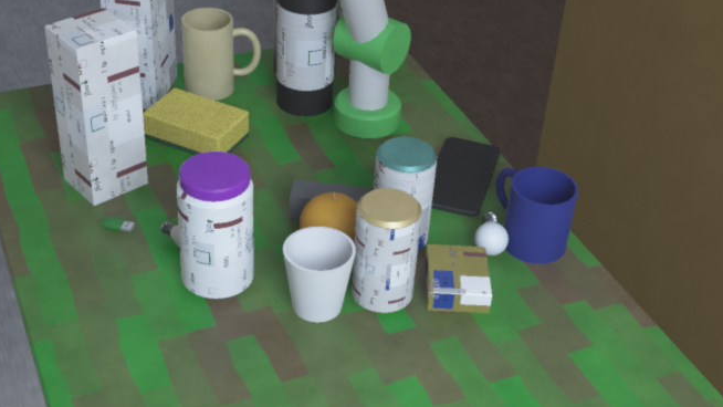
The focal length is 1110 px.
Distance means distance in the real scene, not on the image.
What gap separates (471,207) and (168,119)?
0.39 m

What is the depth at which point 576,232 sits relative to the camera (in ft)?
6.31

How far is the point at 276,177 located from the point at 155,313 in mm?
276

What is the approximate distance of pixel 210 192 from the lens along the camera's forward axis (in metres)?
1.09

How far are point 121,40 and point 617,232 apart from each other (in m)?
0.94

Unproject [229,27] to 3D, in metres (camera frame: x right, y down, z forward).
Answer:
(-0.173, -0.230, 1.445)

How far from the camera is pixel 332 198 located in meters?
1.22

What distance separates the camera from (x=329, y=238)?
1162mm

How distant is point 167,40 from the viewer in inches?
57.73

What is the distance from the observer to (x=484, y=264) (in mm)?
1205

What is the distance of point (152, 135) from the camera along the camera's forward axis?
1.40m

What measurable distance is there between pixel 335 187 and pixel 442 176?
15.4 cm

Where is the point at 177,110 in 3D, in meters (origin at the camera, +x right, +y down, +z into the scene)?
(-0.233, -0.118, 1.399)

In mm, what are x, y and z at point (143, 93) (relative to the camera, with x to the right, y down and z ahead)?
(-286, -144, 1450)

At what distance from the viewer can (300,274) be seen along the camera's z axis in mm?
1111

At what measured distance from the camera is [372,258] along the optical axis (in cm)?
112.7

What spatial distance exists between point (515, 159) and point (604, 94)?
1.03 metres

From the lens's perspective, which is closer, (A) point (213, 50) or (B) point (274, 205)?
(B) point (274, 205)

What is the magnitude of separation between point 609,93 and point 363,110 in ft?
1.66

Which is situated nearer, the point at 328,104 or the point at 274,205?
the point at 274,205
